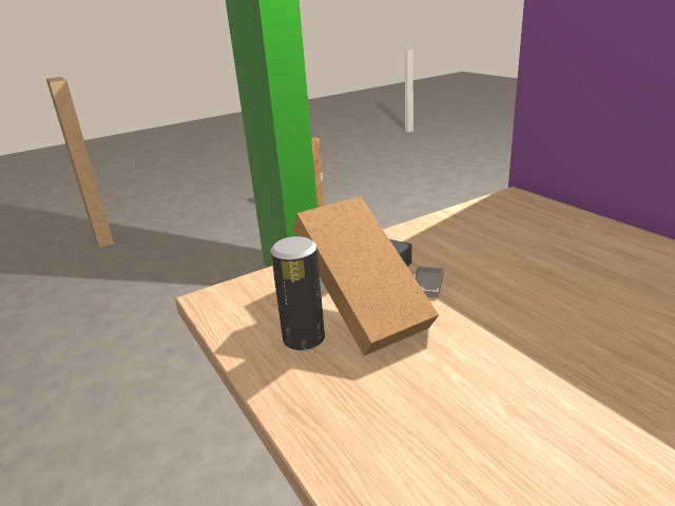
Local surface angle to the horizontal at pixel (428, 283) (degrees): 0°
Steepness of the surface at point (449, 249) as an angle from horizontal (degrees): 0°
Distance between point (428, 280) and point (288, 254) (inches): 10.5 inches
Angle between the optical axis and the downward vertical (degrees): 63°
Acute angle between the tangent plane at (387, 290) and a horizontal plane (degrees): 32°
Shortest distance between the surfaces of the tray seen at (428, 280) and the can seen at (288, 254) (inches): 5.7 inches
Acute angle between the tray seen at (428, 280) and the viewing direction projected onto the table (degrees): 18°
